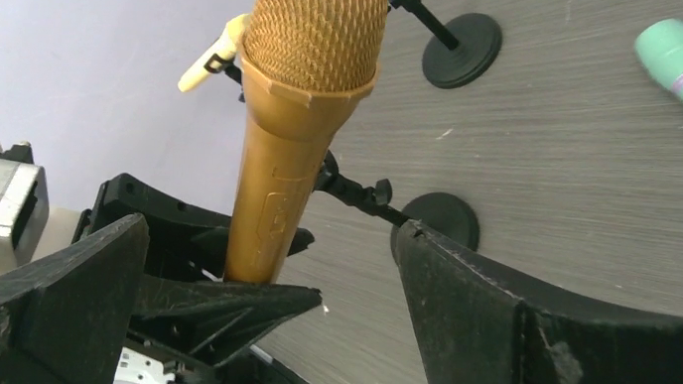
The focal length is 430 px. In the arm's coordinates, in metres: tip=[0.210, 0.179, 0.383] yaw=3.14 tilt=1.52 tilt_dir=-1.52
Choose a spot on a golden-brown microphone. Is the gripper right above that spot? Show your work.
Golden-brown microphone: at (317, 20)
Spot straight below the gripper: (601, 371)
Offset right in the image: about 0.053 m (as if seen from straight overhead; perspective puts the point's pixel left of the landing spot)
Offset up in the image: about 0.034 m
Image right, in the arm's axes = (cos(yaw), sin(yaw)) = (cos(3.14), sin(3.14)) = (-1.000, 0.002)
Image up, in the arm's axes = (-sin(yaw), cos(yaw)) = (-0.002, -1.000)
Move = offset right * image right + offset up * image up = 0.053 * (-1.000, 0.002) + 0.034 * (-0.002, -1.000) = (-0.053, -0.034) m
Target = tip + move = (0.210, 0.179) + (-0.053, -0.034) = (0.157, 0.145) m
Distance to move = sqrt((-0.053)^2 + (-0.034)^2) = 0.063 m
Lined up (within 0.02 m)? 0.063 >= 0.02, so no
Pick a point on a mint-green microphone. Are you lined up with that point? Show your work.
Mint-green microphone: at (671, 41)
Spot straight below the gripper: (601, 371)
Offset right in the image: about 0.161 m
Offset up in the image: about 0.235 m
Image right, in the arm's axes = (cos(yaw), sin(yaw)) = (cos(3.14), sin(3.14)) = (-1.000, 0.002)
Image up, in the arm's axes = (-sin(yaw), cos(yaw)) = (-0.002, -1.000)
Move = offset right * image right + offset up * image up = 0.161 * (-1.000, 0.002) + 0.235 * (-0.002, -1.000) = (-0.161, -0.235) m
Target = tip + move = (0.210, 0.179) + (-0.161, -0.235) = (0.049, -0.056) m
Distance to move = sqrt((-0.161)^2 + (-0.235)^2) = 0.285 m
Lined up (within 0.02 m)? 0.285 >= 0.02, so no
